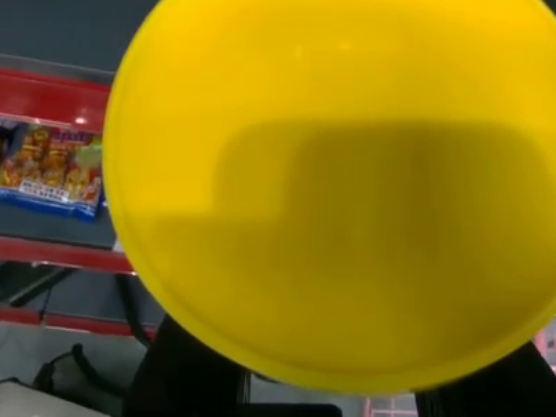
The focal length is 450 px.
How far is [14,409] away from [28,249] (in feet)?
1.231

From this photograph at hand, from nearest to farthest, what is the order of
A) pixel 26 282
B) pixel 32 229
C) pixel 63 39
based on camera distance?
pixel 63 39 < pixel 32 229 < pixel 26 282

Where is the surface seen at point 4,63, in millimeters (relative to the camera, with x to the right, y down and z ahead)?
(-203, -108, 341)

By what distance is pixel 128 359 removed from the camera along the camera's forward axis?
1110 mm

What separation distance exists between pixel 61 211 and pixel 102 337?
50.1 cm

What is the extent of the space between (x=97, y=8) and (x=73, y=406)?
842 millimetres

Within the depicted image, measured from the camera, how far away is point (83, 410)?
922 millimetres

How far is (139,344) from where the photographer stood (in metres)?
1.115

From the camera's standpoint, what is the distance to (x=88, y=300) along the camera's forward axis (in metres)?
1.084

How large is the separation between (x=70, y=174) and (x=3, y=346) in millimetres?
614

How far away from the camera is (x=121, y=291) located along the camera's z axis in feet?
3.600

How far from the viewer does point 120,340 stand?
3.634 feet

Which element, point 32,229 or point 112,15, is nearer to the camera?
point 112,15

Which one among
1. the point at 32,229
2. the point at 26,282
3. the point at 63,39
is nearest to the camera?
the point at 63,39

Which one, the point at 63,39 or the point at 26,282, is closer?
the point at 63,39

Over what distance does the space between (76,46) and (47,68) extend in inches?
1.14

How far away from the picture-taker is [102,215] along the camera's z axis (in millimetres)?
738

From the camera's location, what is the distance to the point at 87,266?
73.8 centimetres

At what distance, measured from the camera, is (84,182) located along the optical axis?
72.7 cm

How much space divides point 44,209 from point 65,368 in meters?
0.537

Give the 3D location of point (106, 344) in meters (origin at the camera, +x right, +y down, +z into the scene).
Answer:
(-0.414, 0.331, 1.104)

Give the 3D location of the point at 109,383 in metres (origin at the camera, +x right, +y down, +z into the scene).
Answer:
(-0.397, 0.413, 1.074)
